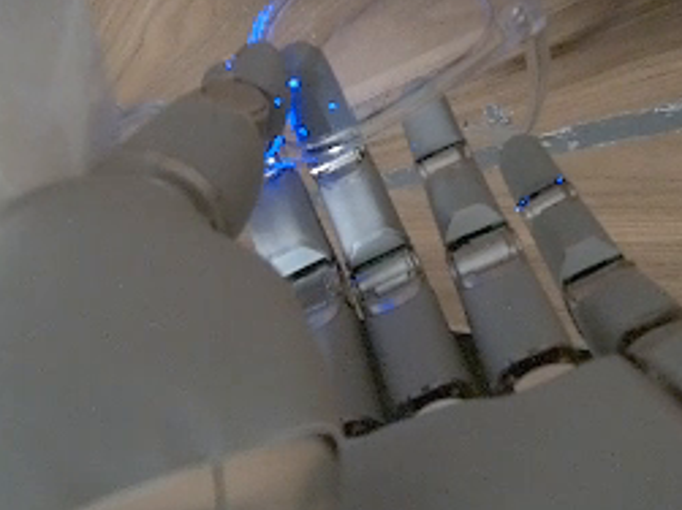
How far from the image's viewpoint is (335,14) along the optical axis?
0.338m

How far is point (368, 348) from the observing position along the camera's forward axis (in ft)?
0.386

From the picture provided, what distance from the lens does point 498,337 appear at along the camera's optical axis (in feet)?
0.362

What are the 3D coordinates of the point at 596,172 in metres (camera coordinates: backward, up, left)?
(-0.340, 0.043, -0.144)

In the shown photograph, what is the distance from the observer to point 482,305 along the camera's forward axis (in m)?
0.116

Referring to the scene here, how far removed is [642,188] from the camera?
333 millimetres

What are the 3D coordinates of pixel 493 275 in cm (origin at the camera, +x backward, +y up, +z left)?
(-11.9, -0.4, -3.0)

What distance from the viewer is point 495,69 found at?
312 millimetres

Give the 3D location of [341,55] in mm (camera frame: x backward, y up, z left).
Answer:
(-366, 111, 0)

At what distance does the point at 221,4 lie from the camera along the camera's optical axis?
15.09 inches

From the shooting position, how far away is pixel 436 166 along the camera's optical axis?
5.53 inches

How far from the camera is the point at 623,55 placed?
10.48 inches
